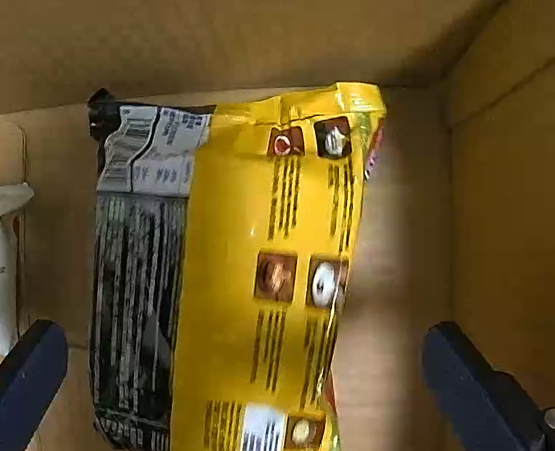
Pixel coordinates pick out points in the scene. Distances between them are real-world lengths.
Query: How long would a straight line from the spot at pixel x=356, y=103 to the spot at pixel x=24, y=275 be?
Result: Approximately 6.8 in
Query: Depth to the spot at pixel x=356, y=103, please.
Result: Approximately 6.2 in
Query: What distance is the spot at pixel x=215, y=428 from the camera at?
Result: Approximately 5.9 in
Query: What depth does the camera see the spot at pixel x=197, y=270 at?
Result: Approximately 5.9 in
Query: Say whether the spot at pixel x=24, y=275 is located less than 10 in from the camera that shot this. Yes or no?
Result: Yes
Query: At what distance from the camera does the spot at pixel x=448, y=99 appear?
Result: Approximately 6.8 in
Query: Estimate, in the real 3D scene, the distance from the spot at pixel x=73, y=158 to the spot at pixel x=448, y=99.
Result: Approximately 6.8 in
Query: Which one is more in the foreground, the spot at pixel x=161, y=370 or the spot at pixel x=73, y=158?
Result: The spot at pixel x=161, y=370
